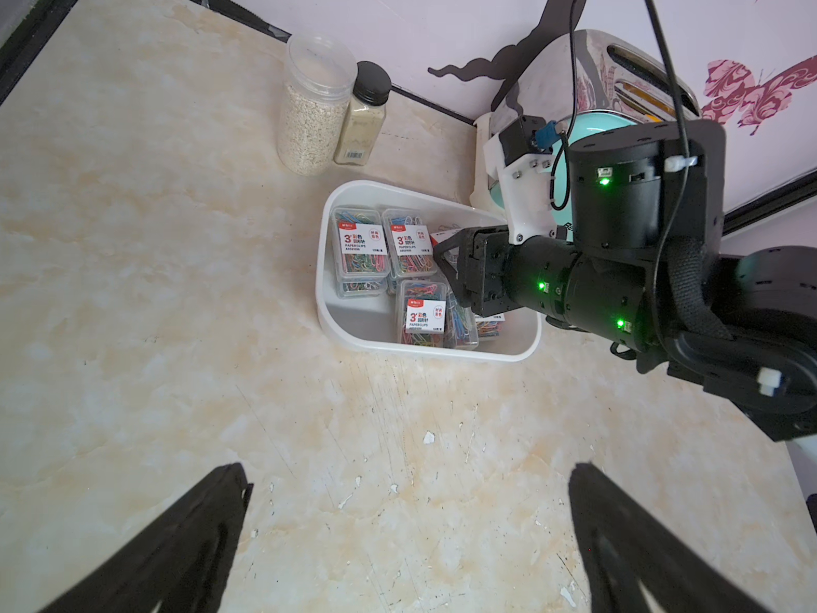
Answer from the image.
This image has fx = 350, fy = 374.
Q: gripper axis vs the white storage box near (373, 344): inside 5 centimetres? Return a boolean.
A: False
Q: Along the direction of approach, how far does the white storage box near (373, 344) lie ahead of the tips? Roughly is fine.
A: 18 centimetres
